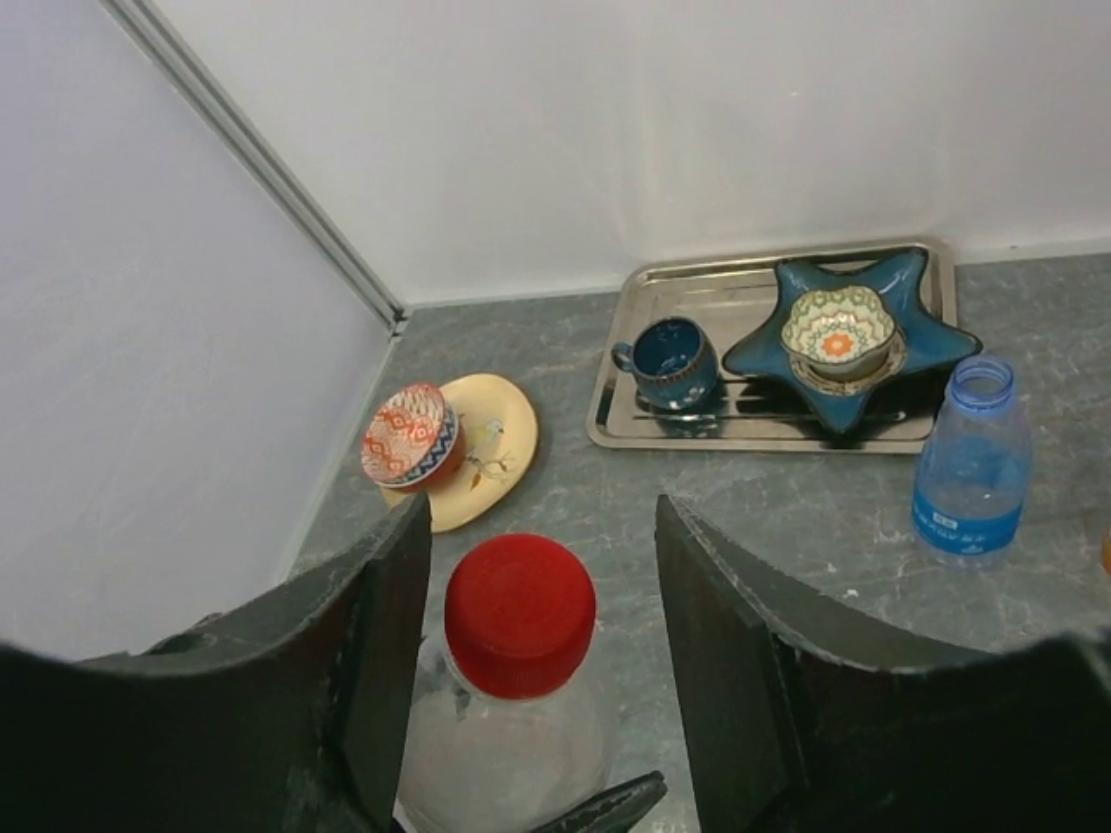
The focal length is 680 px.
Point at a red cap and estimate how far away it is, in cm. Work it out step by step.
Pixel: (518, 606)
Endpoints: (519, 533), (519, 698)
Size in the image = 698 - 533 = 165 px
Physical size ~ 3.2 cm
Depth = focal length * physical size / size in the image = 680 * 3.2 / 165 = 13.2 cm
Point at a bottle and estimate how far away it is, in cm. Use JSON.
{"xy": [978, 455], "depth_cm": 39.5}
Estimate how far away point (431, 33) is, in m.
0.649
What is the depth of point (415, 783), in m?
0.188
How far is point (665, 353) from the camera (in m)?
0.698
